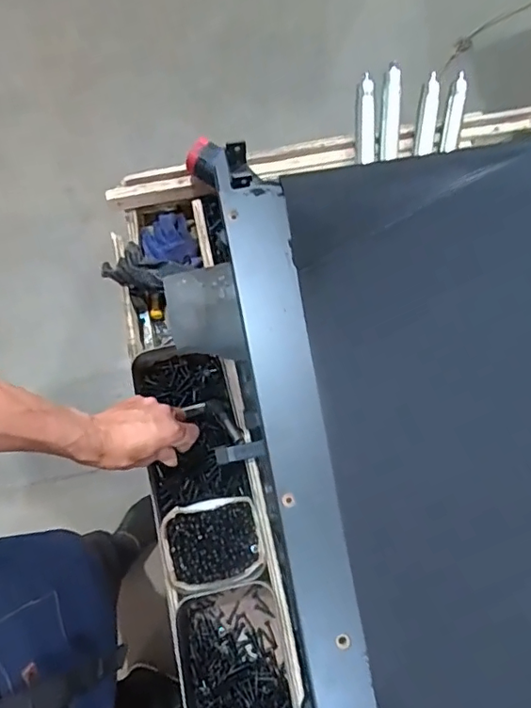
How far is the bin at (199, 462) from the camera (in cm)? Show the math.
Edge pixels: (168, 346), (204, 500)
True size ≈ 21.4 cm
Size in the image = sqrt((204 - 168)^2 + (500 - 346)^2) = 158 px
Focal length ≈ 530 px
Depth = focal length * true size / size in the image = 530 * 21.4 / 158 = 71.8 cm
